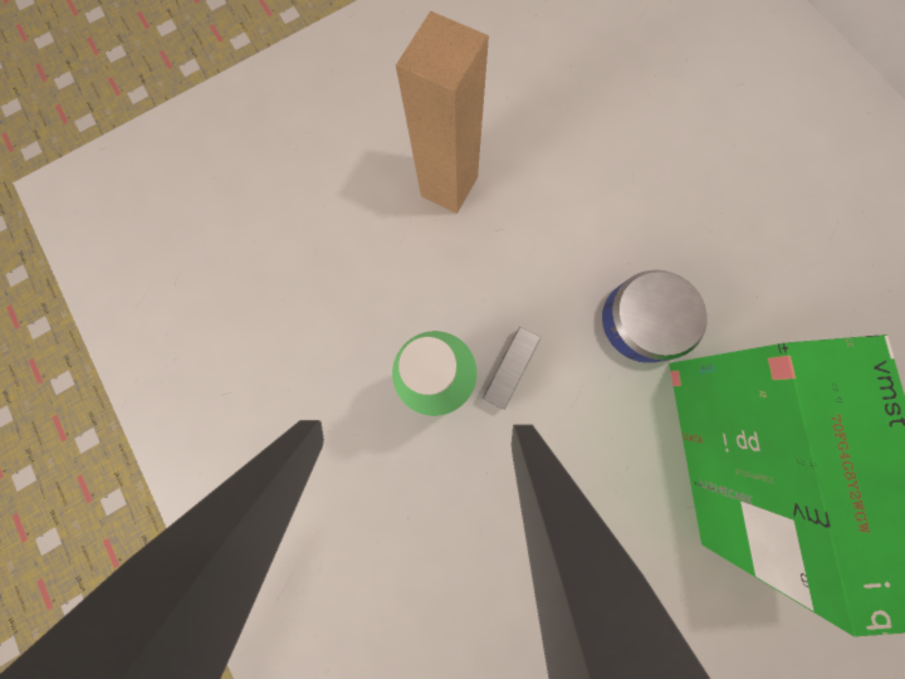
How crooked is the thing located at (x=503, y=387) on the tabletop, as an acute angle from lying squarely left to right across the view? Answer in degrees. 62 degrees.
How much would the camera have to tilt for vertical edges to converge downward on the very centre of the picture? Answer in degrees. 10 degrees.
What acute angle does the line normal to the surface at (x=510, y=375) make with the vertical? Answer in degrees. 0 degrees.
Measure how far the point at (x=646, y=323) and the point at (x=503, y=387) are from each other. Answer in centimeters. 14.1 cm.
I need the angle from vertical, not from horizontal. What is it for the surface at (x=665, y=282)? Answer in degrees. 90 degrees.
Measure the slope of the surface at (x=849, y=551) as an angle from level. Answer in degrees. 0 degrees.
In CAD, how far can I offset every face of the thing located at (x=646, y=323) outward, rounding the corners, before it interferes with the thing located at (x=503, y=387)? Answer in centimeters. 6.7 cm.
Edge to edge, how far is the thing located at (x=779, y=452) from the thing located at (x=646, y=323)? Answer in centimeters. 0.4 cm.
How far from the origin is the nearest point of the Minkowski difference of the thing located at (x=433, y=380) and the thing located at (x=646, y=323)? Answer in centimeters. 13.8 cm.
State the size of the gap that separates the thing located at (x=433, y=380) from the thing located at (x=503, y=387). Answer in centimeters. 1.3 cm.
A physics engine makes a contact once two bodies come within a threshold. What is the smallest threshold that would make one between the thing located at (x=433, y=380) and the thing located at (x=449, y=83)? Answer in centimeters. 15.0 cm.
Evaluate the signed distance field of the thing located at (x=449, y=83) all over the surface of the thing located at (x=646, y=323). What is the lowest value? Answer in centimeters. 17.7 cm.
